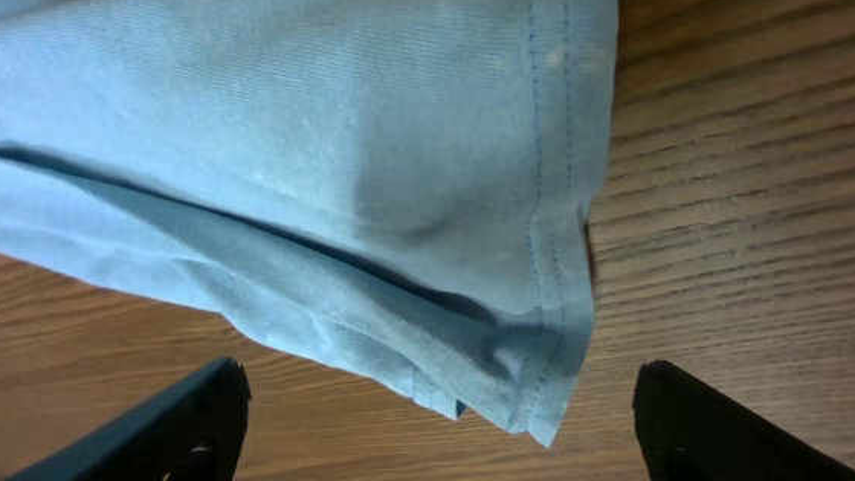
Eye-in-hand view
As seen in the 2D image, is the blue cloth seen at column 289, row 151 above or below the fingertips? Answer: The blue cloth seen at column 289, row 151 appears above the fingertips in the 2D image.
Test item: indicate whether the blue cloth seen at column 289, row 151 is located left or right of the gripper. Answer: Hmm, left.
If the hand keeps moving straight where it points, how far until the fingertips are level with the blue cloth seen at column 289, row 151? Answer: That'd be 0.058 m.
